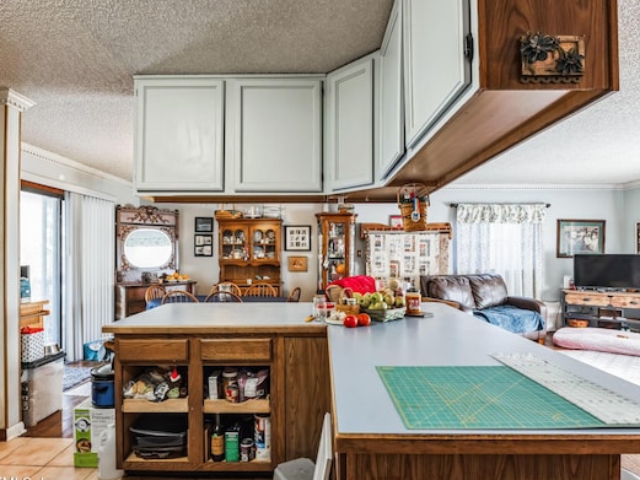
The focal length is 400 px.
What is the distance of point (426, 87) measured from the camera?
4.37 feet

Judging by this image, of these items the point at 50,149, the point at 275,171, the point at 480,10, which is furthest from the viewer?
the point at 50,149

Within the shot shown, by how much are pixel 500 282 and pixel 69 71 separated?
5.74 m

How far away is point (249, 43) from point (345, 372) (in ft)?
5.74

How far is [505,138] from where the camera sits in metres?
1.40

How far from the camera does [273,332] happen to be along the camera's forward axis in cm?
209

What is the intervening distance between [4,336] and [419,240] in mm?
5212

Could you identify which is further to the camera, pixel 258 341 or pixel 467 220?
pixel 467 220

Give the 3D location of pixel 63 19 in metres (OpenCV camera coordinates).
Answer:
(-1.19, -1.02, 1.83)

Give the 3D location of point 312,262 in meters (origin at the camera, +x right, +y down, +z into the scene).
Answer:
(-0.12, 0.35, 6.29)

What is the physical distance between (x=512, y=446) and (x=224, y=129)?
7.29 ft

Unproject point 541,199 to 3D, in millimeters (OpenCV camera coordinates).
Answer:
(3608, -660, 6503)

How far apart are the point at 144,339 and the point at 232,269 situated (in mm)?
4165

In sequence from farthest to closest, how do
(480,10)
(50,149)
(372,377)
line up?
(50,149), (372,377), (480,10)

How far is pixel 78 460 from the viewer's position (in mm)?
2289

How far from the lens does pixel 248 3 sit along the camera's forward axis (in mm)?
1749

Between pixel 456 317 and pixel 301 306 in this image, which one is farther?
pixel 301 306

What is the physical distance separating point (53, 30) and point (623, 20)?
9.16 feet

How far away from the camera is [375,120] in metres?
2.18

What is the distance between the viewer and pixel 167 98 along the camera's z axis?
245 centimetres

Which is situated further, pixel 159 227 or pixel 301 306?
pixel 159 227

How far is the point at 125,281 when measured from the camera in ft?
18.7

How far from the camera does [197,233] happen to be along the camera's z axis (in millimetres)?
6490
